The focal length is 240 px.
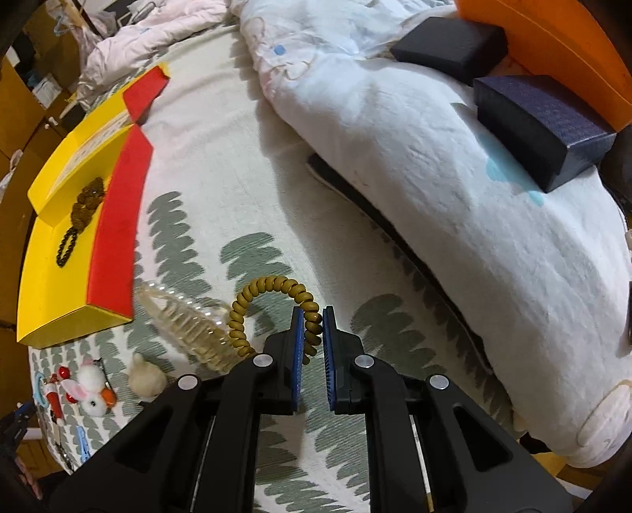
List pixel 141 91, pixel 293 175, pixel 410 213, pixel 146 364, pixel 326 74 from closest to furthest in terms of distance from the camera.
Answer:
pixel 410 213 → pixel 146 364 → pixel 326 74 → pixel 293 175 → pixel 141 91

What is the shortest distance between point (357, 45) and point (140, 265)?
1.202 feet

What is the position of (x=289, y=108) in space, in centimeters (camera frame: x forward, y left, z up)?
(20.2, 2.1, 13.7)

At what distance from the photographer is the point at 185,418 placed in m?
0.047

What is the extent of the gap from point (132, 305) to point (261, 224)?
0.146m

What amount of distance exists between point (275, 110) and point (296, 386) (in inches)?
10.48

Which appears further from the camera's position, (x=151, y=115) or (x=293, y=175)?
(x=151, y=115)

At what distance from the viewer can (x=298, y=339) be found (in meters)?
0.092

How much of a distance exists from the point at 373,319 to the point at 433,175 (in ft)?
0.368

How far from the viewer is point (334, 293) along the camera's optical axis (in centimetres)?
18.3

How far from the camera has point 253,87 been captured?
28.5 cm

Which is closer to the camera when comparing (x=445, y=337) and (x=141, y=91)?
(x=445, y=337)

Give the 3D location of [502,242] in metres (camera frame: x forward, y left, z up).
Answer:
(0.081, -0.081, 0.005)

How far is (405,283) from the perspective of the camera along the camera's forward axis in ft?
0.603

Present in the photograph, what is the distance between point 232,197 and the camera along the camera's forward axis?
221 millimetres

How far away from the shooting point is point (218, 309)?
0.579 ft

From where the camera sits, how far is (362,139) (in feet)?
0.439
